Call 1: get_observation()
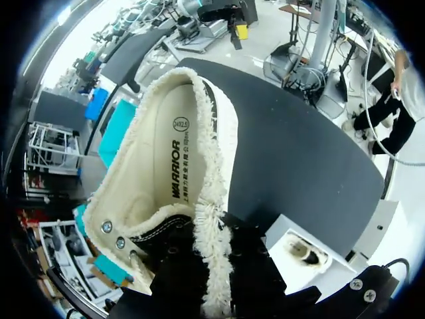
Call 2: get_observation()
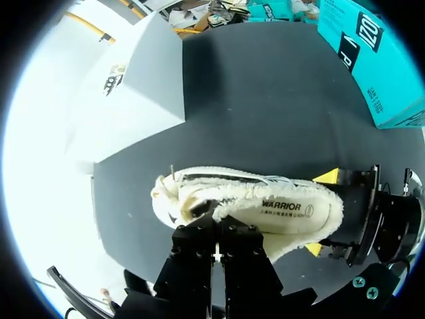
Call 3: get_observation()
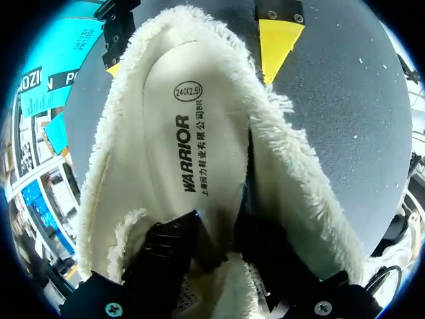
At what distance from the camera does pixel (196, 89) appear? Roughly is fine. Estimated at 7 cm.
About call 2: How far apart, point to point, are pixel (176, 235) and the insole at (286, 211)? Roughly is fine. I get 13 cm.
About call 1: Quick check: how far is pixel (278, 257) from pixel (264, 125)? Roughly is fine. They're about 47 cm apart.
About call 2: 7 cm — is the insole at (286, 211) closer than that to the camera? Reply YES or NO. NO.
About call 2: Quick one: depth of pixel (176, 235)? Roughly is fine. Its depth is about 8 cm.
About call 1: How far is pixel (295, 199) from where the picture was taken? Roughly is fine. The camera is 39 cm from pixel (295, 199).
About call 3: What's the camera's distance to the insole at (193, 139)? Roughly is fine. Estimated at 8 cm.
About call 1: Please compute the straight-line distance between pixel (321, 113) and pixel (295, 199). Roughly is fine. I get 33 cm.
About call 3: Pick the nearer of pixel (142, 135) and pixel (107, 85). That would be pixel (142, 135).
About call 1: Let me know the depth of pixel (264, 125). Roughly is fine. 45 cm or so.
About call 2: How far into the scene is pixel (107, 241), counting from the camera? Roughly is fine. That's 32 cm.
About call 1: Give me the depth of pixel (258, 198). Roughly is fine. 43 cm from the camera.
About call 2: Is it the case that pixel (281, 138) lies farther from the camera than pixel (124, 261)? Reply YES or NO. NO.
